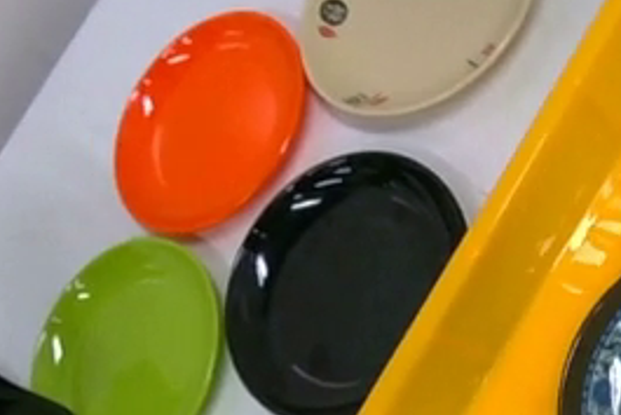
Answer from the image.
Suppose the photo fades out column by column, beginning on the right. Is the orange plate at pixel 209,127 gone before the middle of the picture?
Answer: no
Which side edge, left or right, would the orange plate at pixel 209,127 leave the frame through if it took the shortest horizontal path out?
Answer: left
